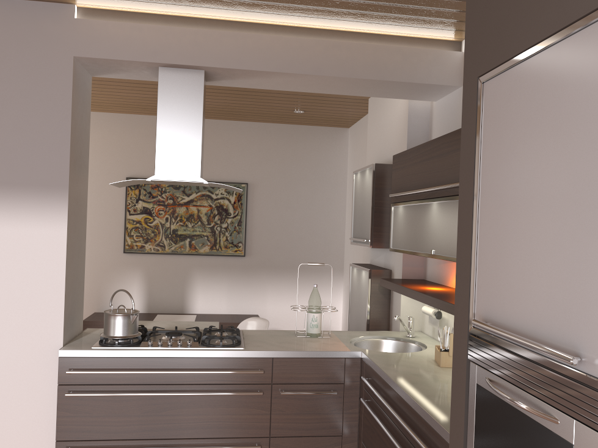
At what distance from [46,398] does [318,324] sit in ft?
5.07

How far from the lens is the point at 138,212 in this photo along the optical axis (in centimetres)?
573

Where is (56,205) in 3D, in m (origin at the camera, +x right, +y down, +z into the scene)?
(-1.27, -0.09, 2.84)

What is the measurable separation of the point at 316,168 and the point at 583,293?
16.3 feet

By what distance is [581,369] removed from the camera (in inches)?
43.9

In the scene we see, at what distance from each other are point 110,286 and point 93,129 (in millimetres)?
1655

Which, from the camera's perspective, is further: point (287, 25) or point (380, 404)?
point (287, 25)

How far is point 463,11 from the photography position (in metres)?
2.74

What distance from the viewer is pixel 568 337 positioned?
116 centimetres

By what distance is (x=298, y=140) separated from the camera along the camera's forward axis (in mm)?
5977

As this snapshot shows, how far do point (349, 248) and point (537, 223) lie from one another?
454cm

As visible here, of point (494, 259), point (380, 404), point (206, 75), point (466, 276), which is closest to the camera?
point (494, 259)

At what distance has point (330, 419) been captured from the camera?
9.71 ft

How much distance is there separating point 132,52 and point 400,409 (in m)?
2.24

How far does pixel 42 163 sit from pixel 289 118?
318 centimetres

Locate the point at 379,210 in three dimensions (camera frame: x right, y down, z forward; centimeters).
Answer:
(57, -9, 382)

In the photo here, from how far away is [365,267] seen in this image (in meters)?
4.03

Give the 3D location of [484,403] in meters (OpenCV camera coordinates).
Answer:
(0.52, 0.50, 1.50)

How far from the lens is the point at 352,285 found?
4322mm

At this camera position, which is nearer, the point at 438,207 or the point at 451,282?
the point at 438,207

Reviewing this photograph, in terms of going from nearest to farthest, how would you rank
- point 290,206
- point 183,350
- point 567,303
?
point 567,303 → point 183,350 → point 290,206

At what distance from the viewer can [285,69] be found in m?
3.00

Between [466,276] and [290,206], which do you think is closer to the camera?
[466,276]
